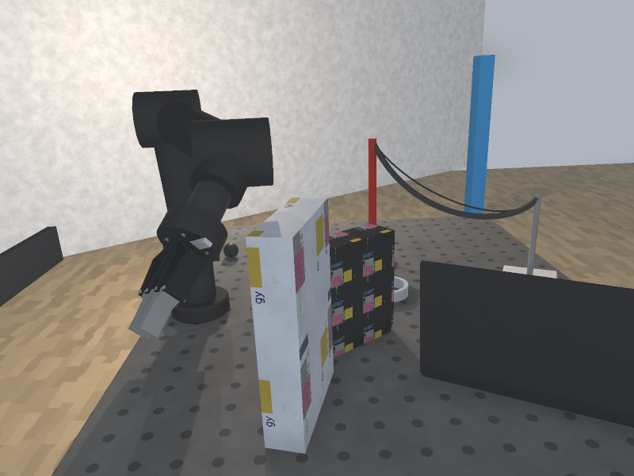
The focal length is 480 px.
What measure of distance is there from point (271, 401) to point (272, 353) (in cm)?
7.3

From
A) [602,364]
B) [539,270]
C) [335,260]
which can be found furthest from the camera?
[539,270]

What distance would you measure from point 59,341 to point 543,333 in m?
2.103

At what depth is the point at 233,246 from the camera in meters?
1.320

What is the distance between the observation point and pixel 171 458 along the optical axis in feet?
2.064

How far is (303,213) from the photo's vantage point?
0.628 m

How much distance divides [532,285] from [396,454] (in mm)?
287

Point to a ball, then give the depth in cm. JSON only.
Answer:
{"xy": [231, 250], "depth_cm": 131.4}

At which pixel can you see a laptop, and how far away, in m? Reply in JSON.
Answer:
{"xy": [530, 338], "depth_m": 0.665}

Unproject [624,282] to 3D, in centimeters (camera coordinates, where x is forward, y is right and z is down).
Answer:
(247.5, 160.0, 23.3)

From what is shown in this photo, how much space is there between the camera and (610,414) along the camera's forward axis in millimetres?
656

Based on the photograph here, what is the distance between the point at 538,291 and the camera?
2.075 feet

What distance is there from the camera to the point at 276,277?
0.553 metres

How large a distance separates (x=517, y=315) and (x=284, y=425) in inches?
13.79

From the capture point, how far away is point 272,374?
23.58 inches

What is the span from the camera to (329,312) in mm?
745

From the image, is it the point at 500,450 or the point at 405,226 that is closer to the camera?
the point at 500,450

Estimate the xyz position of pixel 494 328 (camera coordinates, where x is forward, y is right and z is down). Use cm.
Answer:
(68.4, 25.5, 13.1)

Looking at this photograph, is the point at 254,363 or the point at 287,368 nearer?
the point at 287,368

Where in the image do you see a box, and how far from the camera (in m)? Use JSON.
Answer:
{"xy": [292, 319], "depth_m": 0.566}
